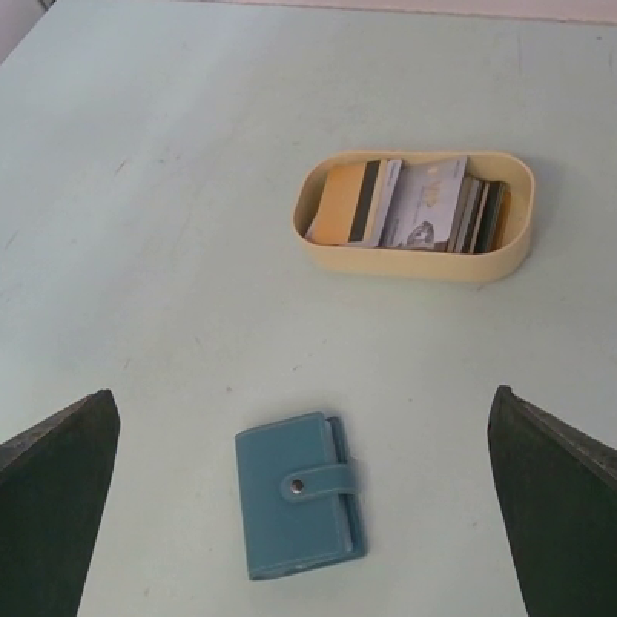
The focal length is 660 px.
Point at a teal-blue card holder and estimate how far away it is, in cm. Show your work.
Pixel: (304, 534)
Opposite edges: (287, 420), (308, 569)
Size in the image = √((308 - 287)² + (569 - 420)²) = 150 px
Real size ≈ 10.4 cm
Distance from the camera = focal length × real size / size in the image = 660 × 10.4 / 150 = 45.8 cm
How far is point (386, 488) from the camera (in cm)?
45.5
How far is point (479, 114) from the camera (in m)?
0.60
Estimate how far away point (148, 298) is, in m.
0.61
